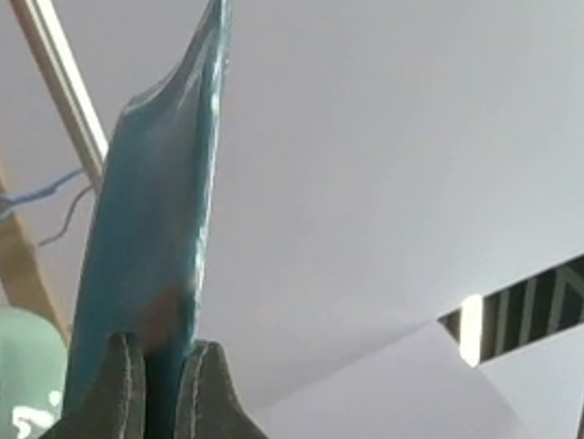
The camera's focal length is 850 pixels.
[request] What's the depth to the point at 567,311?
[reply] Roughly 350.7 cm.
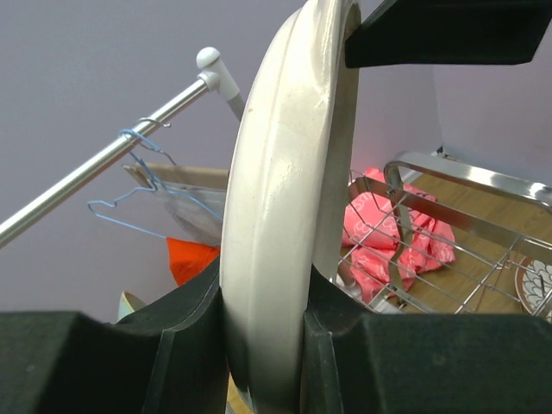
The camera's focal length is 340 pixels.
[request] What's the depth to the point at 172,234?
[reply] Roughly 72.5 cm.
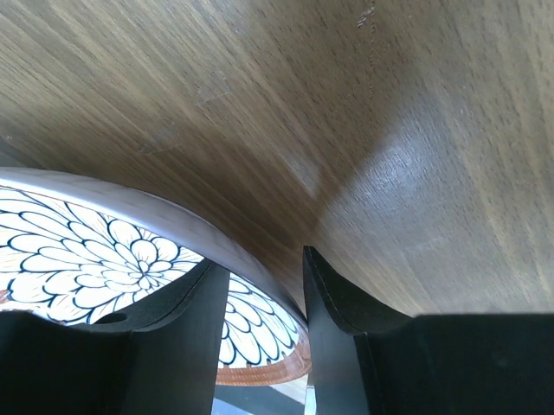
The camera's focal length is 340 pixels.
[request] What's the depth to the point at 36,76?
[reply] Roughly 11.4 cm.
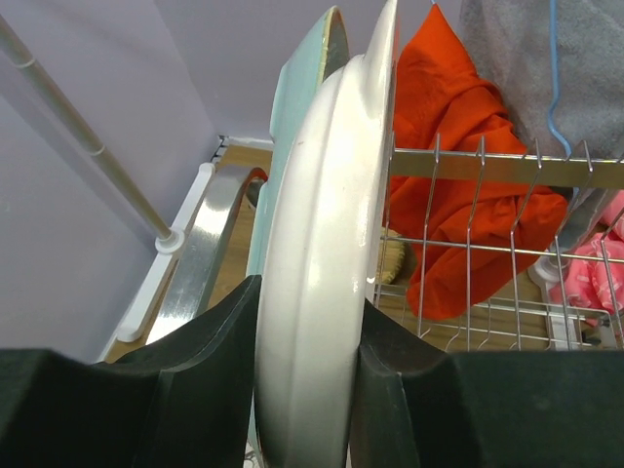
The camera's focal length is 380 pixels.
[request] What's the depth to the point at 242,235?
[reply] Roughly 70.7 cm.
